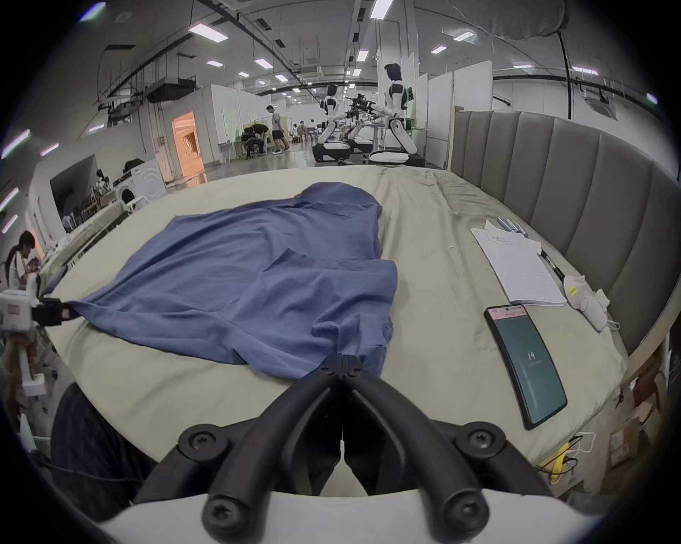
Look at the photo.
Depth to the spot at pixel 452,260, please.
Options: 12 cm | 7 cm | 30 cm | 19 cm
30 cm
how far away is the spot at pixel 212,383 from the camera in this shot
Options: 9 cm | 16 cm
16 cm
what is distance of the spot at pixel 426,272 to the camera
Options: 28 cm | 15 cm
28 cm
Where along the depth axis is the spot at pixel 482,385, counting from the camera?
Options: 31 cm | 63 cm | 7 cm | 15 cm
15 cm
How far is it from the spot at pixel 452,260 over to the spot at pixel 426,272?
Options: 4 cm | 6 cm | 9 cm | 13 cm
6 cm
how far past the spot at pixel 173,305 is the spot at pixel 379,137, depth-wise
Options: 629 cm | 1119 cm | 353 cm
353 cm
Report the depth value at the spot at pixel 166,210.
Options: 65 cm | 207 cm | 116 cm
65 cm
